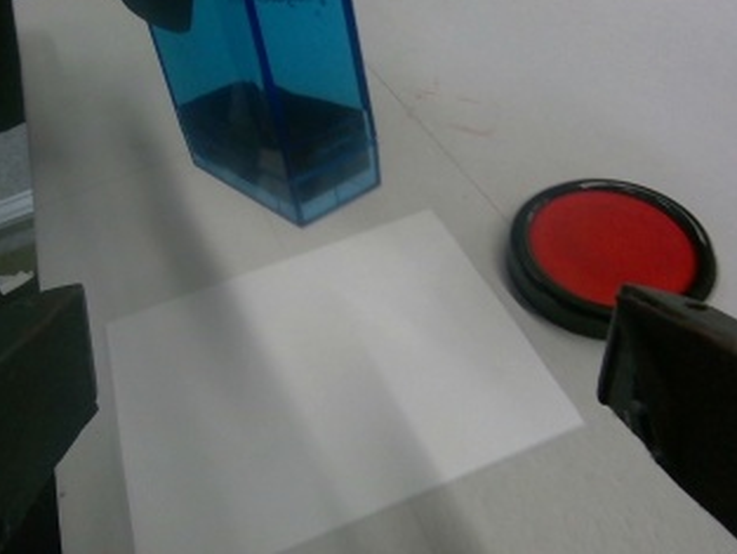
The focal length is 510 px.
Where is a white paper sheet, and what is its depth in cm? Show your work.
Location: (330, 383)
Edges: (123, 461), (514, 323)
Apparent size = √((514 - 123)² + (461 - 323)²) = 415 px
Physical size ≈ 14.8 cm
Depth = focal length · physical size / apparent size = 510 · 14.8 / 415 = 18.2 cm
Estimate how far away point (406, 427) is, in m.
0.171
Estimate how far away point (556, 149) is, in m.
0.236
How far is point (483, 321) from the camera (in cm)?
19.0
